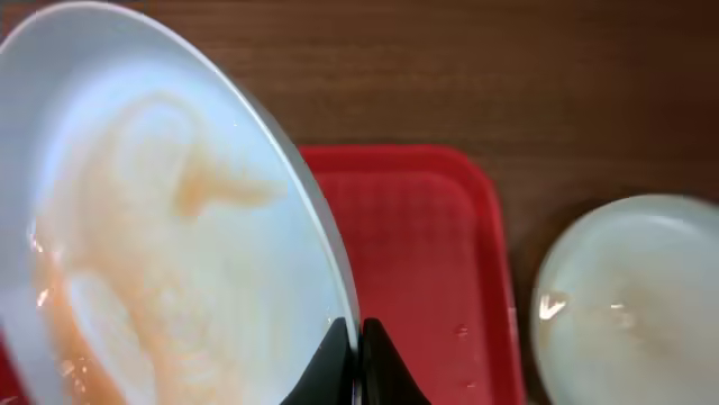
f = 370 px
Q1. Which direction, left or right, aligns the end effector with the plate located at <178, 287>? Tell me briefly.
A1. The plate located at <178, 287> lies to the gripper's left.

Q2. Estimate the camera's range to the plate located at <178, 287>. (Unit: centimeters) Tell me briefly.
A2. From the lens, the plate located at <178, 287> is about 12.2 cm away.

